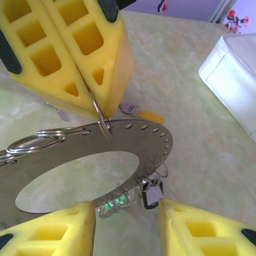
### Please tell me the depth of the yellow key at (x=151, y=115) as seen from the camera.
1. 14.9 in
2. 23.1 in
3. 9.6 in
1

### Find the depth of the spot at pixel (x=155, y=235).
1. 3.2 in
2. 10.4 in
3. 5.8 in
2

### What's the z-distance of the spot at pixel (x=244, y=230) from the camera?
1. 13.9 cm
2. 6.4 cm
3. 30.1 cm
2

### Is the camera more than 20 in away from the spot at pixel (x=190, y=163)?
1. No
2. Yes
1

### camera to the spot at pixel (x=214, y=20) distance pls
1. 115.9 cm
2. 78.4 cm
2

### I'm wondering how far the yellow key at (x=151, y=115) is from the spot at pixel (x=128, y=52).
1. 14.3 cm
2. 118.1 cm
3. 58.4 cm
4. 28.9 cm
4

